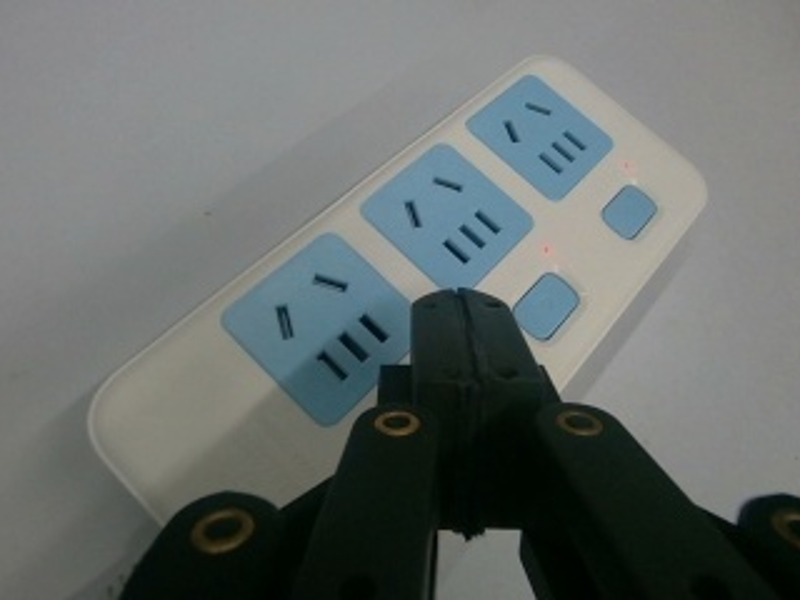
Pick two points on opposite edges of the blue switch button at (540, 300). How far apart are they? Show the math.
Actual span ≈ 1.1 cm
Edge pixels: (530, 290), (561, 321)
Span in pixels = √((561 - 530)² + (321 - 290)²) = 44 px
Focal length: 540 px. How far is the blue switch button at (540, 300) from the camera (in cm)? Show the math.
Distance from the camera = focal length × actual span / span in pixels = 540 × 1.1 / 44 = 13.5 cm
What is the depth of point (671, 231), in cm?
15.2
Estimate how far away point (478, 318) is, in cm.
9.3
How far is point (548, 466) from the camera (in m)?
0.07
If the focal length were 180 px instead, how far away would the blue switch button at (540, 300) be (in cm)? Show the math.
Distance from the camera = focal length × actual span / span in pixels = 180 × 1.1 / 44 = 4.5 cm
